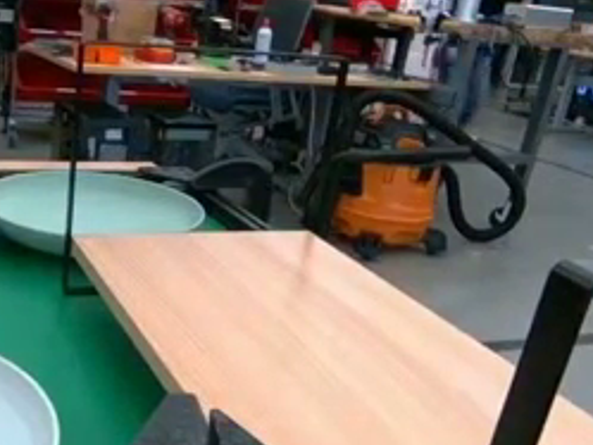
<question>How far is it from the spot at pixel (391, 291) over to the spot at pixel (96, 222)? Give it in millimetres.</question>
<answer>Around 277 mm.</answer>
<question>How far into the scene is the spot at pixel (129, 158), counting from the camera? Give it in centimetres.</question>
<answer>Around 271.3 cm.</answer>
